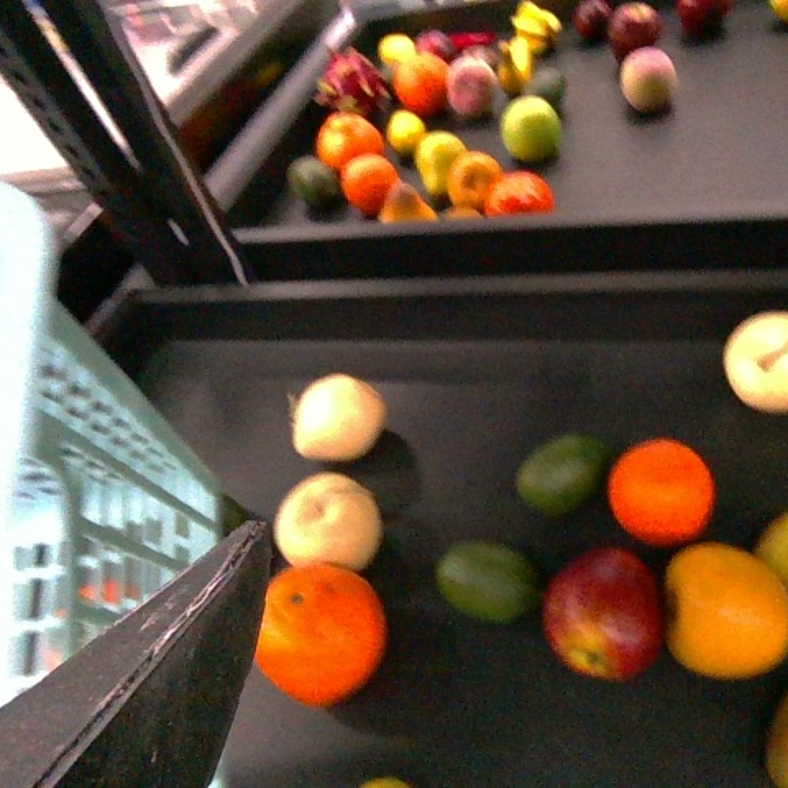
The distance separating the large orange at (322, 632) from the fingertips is 380 millimeters.
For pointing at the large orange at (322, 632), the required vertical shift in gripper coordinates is down.
